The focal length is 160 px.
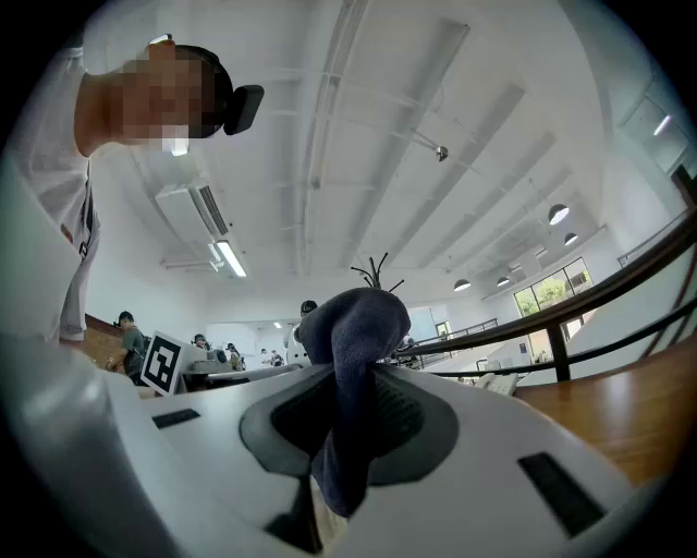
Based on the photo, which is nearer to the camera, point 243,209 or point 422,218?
point 243,209

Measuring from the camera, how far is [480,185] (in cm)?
356.2

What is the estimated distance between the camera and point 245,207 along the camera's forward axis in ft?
10.57

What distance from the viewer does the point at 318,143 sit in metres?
2.29

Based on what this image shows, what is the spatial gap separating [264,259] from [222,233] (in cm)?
228.3

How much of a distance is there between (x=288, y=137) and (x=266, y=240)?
8.979ft

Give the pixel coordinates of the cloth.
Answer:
[354, 326]

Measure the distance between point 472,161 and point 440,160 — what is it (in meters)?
2.10

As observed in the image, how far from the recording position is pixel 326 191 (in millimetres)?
3431

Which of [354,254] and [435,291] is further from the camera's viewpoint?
[435,291]

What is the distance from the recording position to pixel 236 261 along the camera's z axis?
3491mm

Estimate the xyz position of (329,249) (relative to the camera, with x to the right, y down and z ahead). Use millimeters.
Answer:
(-696, -1058, 5257)

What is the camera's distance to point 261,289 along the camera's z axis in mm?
5494

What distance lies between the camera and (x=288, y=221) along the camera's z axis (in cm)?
387.1

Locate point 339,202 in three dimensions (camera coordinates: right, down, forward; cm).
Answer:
(-28.3, -193.6, 377.4)

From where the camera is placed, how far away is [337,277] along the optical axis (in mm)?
6291

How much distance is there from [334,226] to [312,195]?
1339 mm

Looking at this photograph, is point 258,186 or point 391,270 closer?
point 258,186
